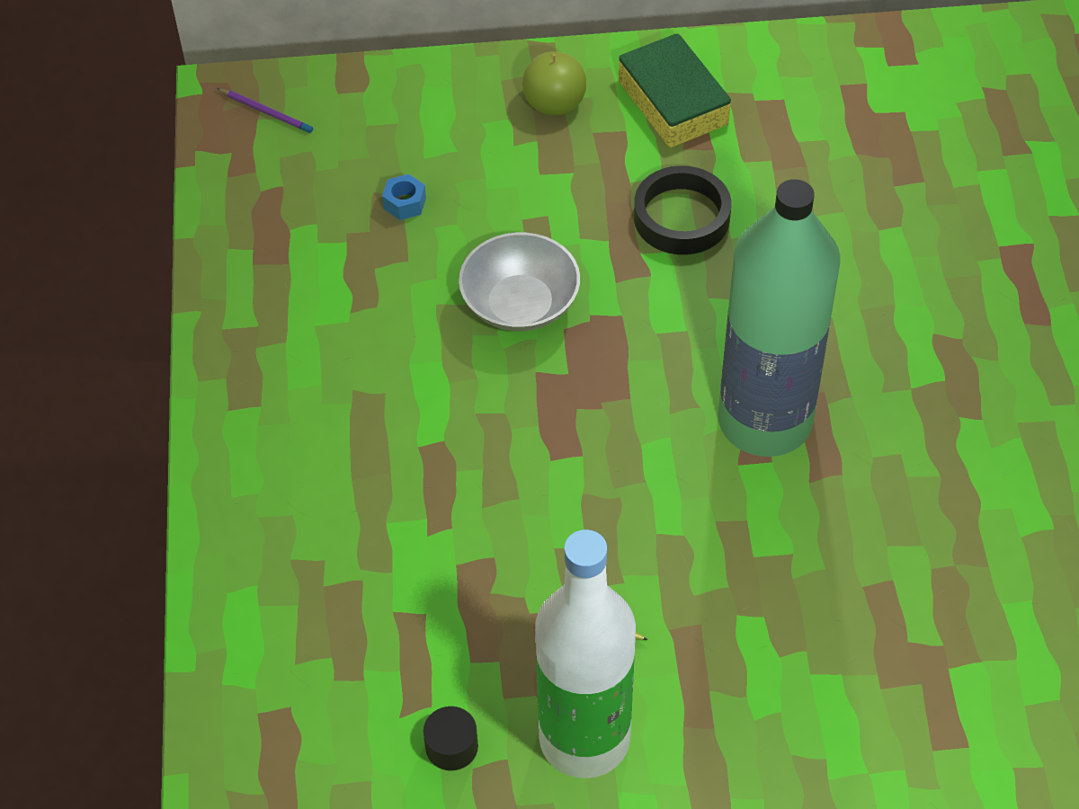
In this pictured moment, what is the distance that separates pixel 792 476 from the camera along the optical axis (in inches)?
70.94

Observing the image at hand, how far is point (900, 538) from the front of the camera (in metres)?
1.76

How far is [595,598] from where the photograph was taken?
144.2cm

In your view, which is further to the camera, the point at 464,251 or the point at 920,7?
the point at 920,7

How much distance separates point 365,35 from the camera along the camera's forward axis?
2.27 metres

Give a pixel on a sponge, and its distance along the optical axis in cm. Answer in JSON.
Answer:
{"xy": [673, 90], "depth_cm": 203.2}

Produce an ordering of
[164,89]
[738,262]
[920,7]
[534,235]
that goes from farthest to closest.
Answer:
[164,89], [920,7], [534,235], [738,262]

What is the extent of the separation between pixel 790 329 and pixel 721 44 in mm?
562

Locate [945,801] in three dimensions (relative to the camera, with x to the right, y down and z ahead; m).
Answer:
(0.330, 0.322, 1.617)

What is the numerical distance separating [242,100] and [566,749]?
83.2 centimetres

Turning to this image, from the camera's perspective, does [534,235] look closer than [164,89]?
Yes

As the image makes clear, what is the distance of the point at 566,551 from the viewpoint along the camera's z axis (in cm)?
140.9

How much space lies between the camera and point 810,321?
165.9 centimetres

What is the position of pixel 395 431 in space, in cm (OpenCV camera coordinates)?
(-13.3, 2.5, 183.8)

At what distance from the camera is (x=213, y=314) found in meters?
1.92

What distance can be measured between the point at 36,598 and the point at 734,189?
43.44 inches

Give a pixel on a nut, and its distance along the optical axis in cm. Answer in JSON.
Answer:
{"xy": [400, 189], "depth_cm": 199.8}

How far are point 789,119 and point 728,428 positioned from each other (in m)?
0.41

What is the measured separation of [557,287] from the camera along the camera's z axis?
1922 millimetres
